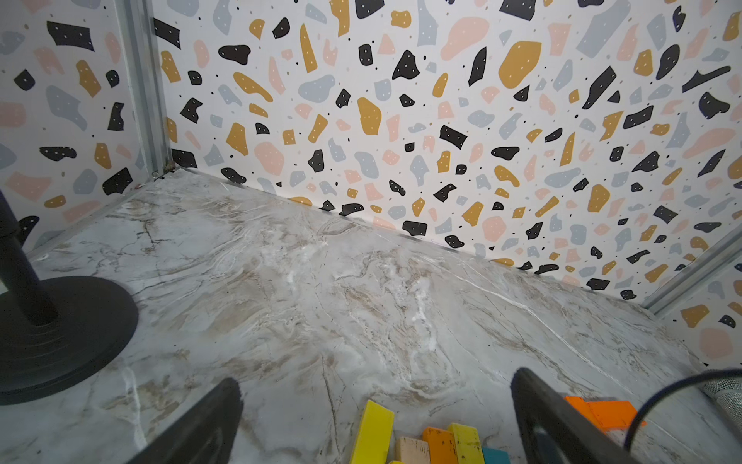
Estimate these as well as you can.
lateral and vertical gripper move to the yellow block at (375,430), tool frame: right 0.8 centimetres, down 17.2 centimetres
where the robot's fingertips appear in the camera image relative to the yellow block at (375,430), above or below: above
